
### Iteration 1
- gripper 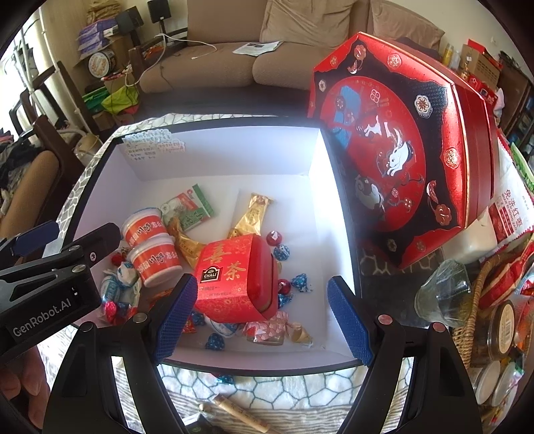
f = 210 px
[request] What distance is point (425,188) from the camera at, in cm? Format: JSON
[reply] {"answer_cm": 12.9}

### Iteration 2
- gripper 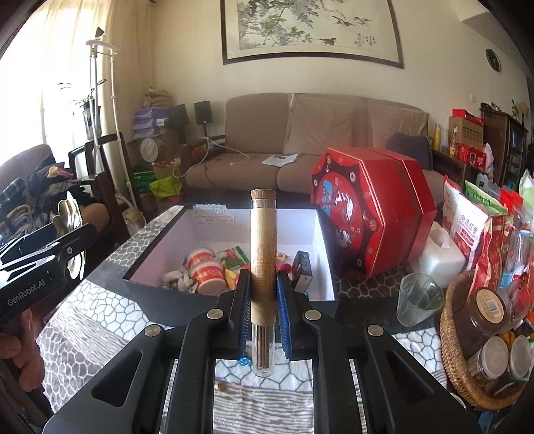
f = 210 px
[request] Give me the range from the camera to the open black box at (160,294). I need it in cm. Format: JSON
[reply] {"answer_cm": 26.3}
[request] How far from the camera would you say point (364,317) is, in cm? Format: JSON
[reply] {"answer_cm": 31.8}
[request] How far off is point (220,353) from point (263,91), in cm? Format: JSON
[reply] {"answer_cm": 194.8}
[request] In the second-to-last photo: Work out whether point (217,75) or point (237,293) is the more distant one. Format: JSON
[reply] {"answer": "point (217,75)"}
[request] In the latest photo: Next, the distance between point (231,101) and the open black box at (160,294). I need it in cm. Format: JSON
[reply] {"answer_cm": 176.8}
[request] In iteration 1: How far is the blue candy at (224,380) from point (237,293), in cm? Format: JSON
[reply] {"answer_cm": 13.7}
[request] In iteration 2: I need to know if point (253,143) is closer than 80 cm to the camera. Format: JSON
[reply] {"answer": false}
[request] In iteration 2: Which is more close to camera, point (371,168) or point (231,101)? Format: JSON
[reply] {"answer": "point (371,168)"}
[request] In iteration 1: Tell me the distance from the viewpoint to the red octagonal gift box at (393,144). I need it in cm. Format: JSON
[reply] {"answer_cm": 14.7}
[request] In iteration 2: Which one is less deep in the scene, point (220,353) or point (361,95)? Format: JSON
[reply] {"answer": "point (220,353)"}
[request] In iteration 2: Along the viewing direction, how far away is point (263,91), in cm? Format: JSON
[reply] {"answer_cm": 158.4}
